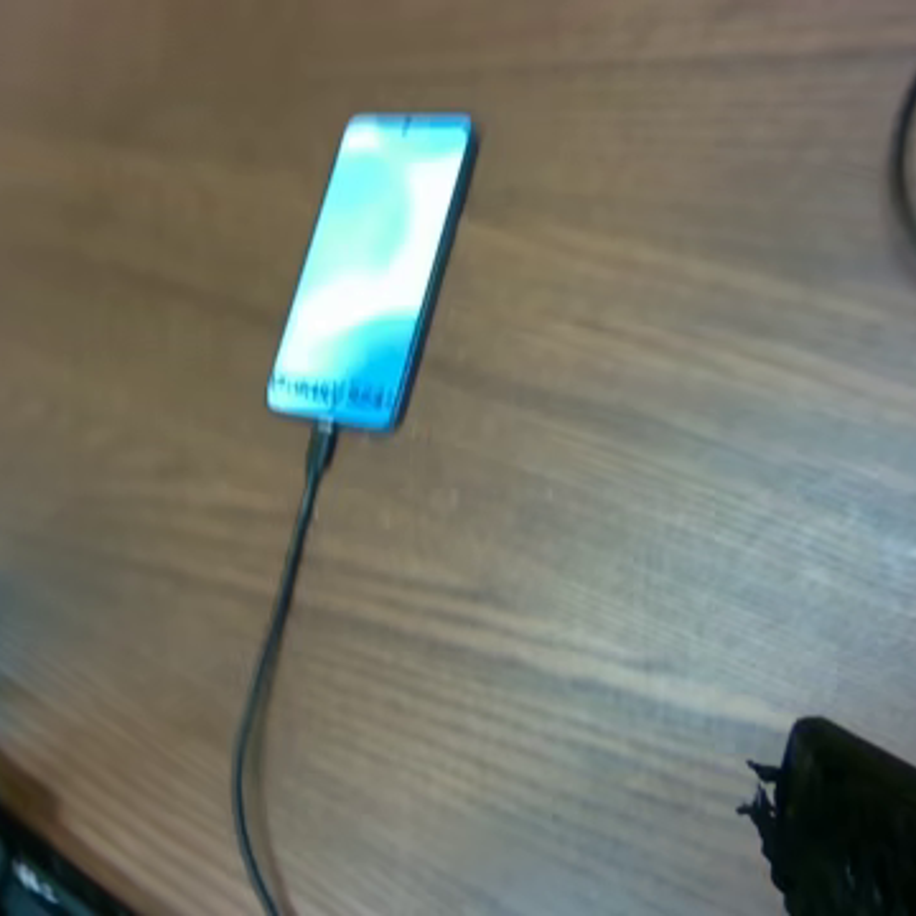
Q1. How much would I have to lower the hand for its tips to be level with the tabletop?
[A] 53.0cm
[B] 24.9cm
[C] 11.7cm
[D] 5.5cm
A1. [B] 24.9cm

